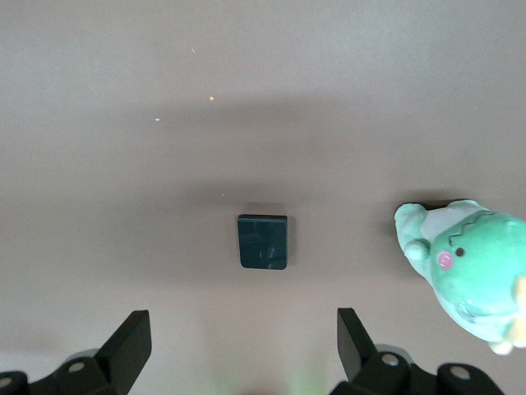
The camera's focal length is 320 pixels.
<question>Tell me the end-effector-frame translation to the green plush dinosaur seen at (x=466, y=247). I need it in meters.</question>
<answer>Right by 0.191 metres, then up by 0.003 metres, then forward by 0.116 metres.</answer>
